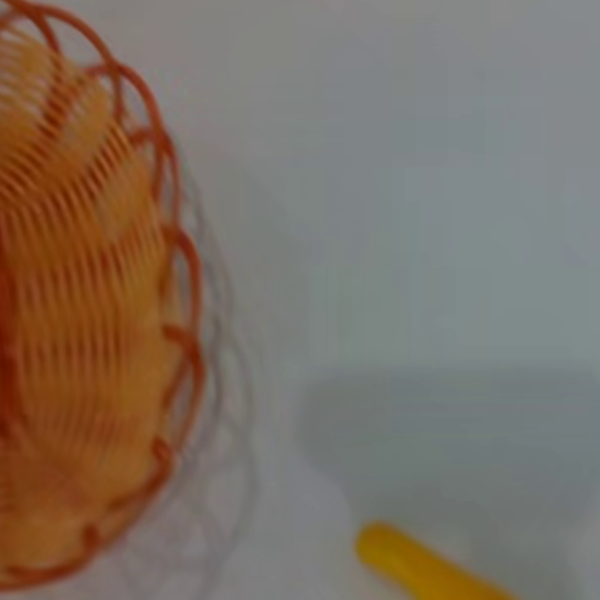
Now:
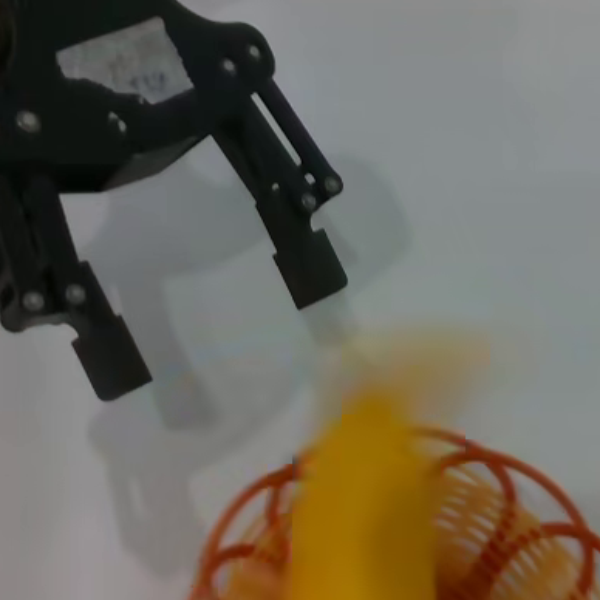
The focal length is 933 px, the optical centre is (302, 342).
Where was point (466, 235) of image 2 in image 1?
out of view
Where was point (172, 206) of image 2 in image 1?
out of view
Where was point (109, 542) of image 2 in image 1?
out of view
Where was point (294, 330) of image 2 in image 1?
out of view
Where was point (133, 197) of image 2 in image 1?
out of view
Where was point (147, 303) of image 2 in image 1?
out of view
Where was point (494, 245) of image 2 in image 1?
out of view
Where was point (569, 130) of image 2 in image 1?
out of view
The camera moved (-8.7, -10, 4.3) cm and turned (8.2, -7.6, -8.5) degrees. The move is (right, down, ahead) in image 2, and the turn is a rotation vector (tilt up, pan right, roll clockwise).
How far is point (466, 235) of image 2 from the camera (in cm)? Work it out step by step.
In image 1: out of view, so can't triangulate
Depth ≈ 35.0 cm
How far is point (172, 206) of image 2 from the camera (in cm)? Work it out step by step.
In image 1: out of view, so can't triangulate
Depth ≈ 34.6 cm
